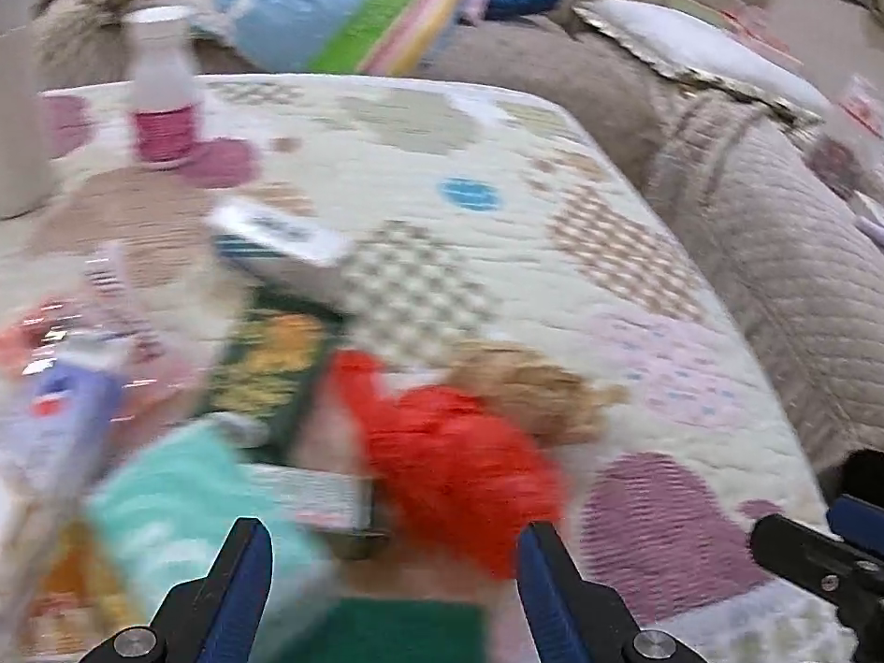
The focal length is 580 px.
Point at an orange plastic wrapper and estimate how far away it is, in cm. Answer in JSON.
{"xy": [465, 480], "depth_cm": 18.9}
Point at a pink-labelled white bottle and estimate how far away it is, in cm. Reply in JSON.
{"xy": [164, 75], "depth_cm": 29.9}
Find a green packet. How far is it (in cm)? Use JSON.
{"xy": [278, 349], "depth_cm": 25.2}
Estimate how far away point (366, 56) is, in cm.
83.7
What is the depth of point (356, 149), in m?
0.393
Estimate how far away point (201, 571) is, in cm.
14.9
